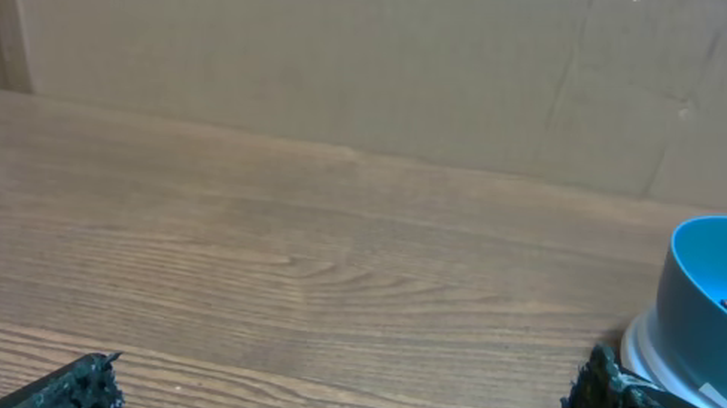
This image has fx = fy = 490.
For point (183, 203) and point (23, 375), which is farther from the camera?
Point (183, 203)
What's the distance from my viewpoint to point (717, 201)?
0.609 m
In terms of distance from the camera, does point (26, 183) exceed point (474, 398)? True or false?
True
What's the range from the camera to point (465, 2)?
0.530 m
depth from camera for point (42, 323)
0.305 m
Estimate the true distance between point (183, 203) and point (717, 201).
0.634 m
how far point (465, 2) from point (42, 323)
0.490 m
